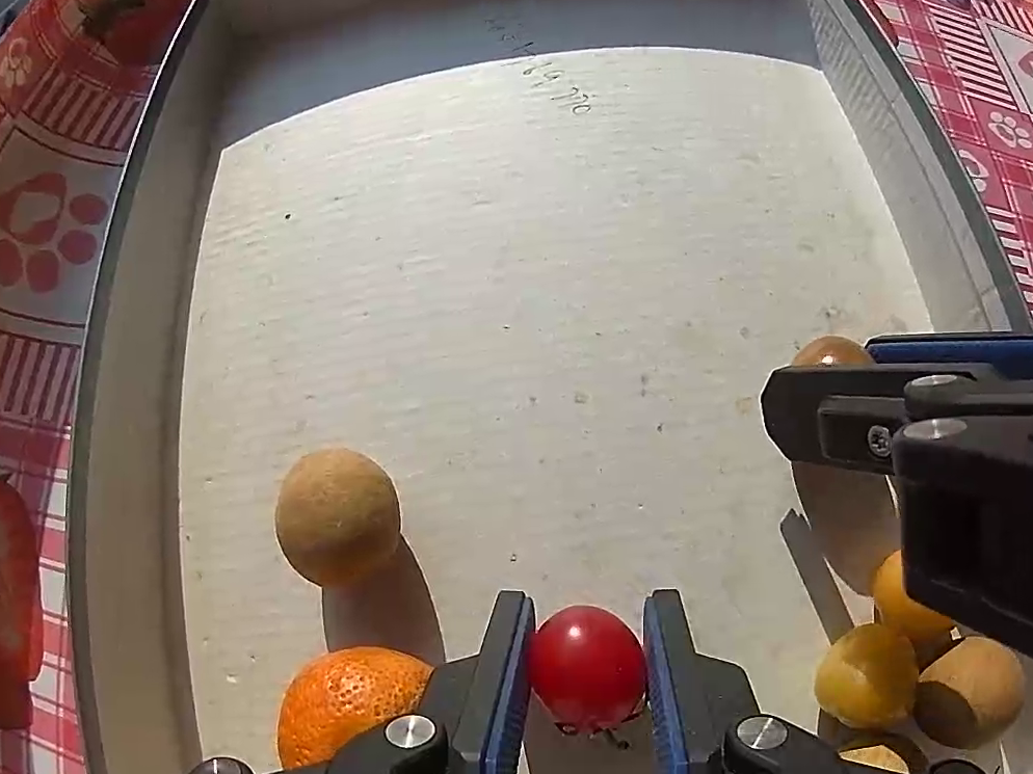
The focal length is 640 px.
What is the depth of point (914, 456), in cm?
6.1
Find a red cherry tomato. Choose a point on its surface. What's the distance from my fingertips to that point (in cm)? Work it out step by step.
Where the fingertips would meet: pixel (590, 612), depth: about 13.1 cm
Red cherry tomato: pixel (587, 670), depth: about 10.6 cm
Ahead = object depth - fingertip depth = 10.6 - 13.1 = -2.5 cm
Right of the fingertips: about 0.0 cm
Down from the fingertips: about 0.4 cm
Total distance = sqrt(ahead^2 + right^2 + down^2) = sqrt((-2.5)^2 + 0.0^2 + 0.4^2) = 2.5 cm
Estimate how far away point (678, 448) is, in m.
0.139
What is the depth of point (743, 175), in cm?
16.0
